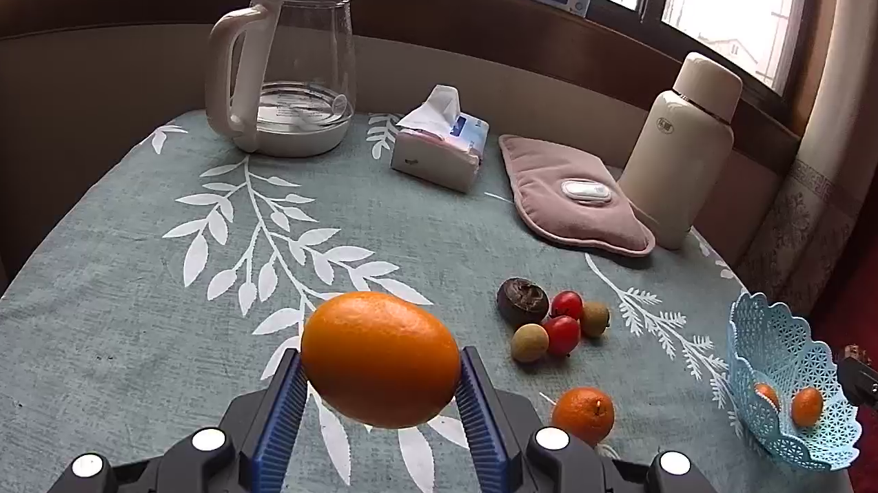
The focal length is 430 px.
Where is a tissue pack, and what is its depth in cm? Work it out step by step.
Location: (440, 142)
Endpoints: (399, 121), (483, 148)
Span in the image = √((483 − 399)² + (148 − 121)²) = 88 px
Physical span ≈ 9.8 cm
Distance = focal length × physical span / span in the image = 430 × 9.8 / 88 = 47.9 cm
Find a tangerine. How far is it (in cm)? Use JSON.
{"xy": [378, 356], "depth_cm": 10.3}
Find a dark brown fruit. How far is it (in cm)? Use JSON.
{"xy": [520, 300], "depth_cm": 30.2}
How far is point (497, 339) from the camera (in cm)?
29.5
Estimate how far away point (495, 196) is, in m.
0.47
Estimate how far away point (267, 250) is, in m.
0.32
